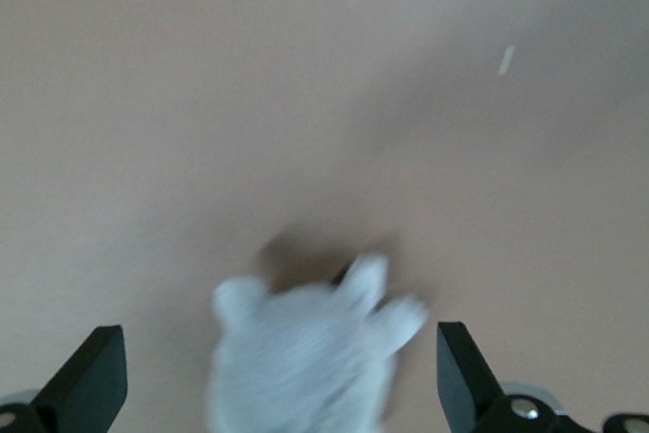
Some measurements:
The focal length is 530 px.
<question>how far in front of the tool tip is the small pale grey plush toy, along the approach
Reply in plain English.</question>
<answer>Roughly 7.0 cm ahead of the tips.</answer>
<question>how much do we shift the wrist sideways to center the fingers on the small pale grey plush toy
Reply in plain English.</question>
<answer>0.7 cm right or so.</answer>
